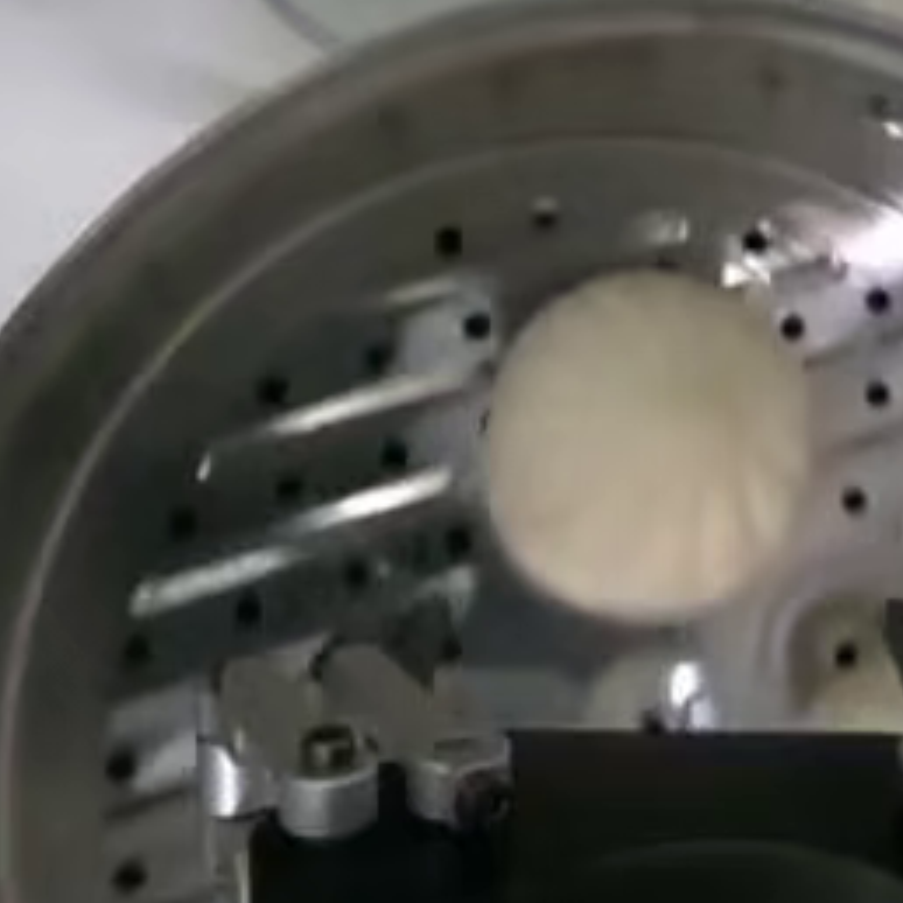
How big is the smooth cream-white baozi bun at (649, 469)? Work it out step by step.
Physical span ~ 7.6 cm
Endpoints: (649, 274), (649, 621)
Apparent span = 621 - 274 = 347 px
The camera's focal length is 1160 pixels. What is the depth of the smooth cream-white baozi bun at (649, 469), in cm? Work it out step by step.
Depth = focal length * physical span / apparent span = 1160 * 7.6 / 347 = 25.4 cm
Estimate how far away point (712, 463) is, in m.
0.243
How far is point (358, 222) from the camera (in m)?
0.272
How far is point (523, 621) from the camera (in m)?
0.270
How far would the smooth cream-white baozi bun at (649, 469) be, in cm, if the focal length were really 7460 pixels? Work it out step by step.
Depth = focal length * physical span / apparent span = 7460 * 7.6 / 347 = 163.4 cm
